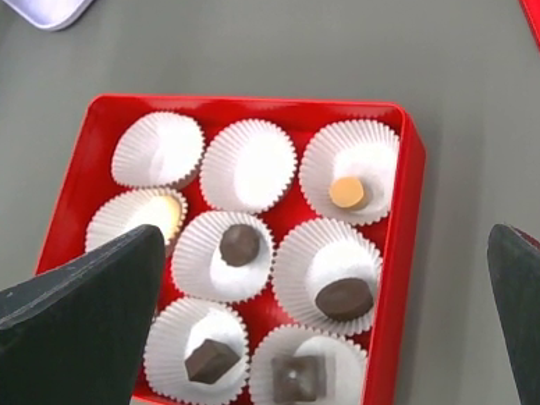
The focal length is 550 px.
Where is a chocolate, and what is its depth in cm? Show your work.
Position in the image: (345, 299)
Endpoints: (322, 311), (369, 287)
Apparent span = sqrt((369 - 322)^2 + (311 - 287)^2) = 53 px
Real span ≈ 3.4 cm
Distance = focal length * real span / apparent span = 550 * 3.4 / 53 = 35.3 cm
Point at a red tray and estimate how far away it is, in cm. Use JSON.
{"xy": [89, 185], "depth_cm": 41.4}
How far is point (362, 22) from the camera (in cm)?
43.5
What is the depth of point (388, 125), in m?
0.370
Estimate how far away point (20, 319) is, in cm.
8.3
